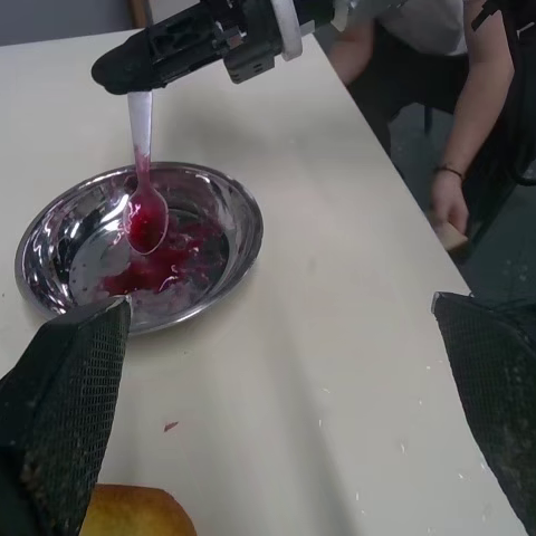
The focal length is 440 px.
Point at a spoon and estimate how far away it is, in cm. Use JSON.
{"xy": [147, 209], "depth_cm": 26.0}
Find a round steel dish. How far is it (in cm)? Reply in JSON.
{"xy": [73, 248], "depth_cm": 26.6}
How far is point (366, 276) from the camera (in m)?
0.246
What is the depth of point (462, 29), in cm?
83.7
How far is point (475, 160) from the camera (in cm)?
88.4
